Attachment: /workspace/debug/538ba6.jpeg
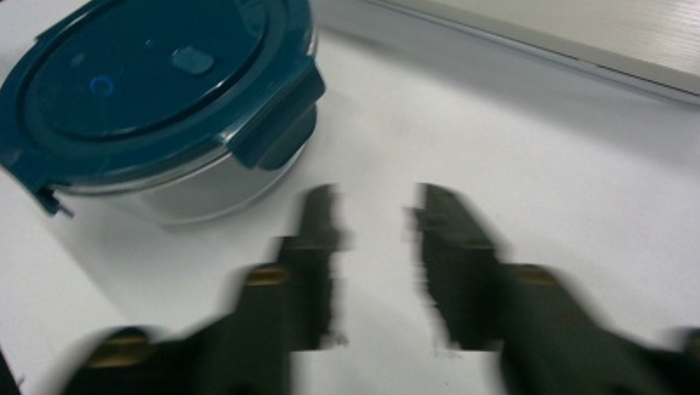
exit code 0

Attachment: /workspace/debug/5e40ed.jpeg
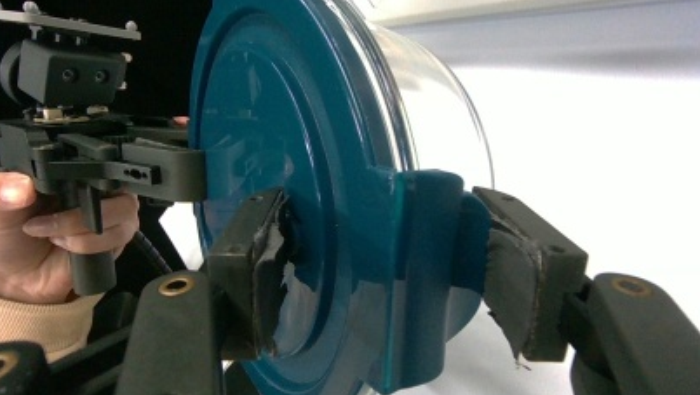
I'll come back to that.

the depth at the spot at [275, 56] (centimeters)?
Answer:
10.4
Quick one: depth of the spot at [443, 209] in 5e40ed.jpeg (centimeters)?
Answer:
7.4
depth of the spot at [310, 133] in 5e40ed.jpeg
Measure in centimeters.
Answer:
9.1
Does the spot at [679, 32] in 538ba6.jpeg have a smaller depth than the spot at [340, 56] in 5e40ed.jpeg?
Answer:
no
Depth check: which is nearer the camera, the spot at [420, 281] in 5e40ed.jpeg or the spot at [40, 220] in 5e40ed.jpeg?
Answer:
spot at [420, 281] in 5e40ed.jpeg
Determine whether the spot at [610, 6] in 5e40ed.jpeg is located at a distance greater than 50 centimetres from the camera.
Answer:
no
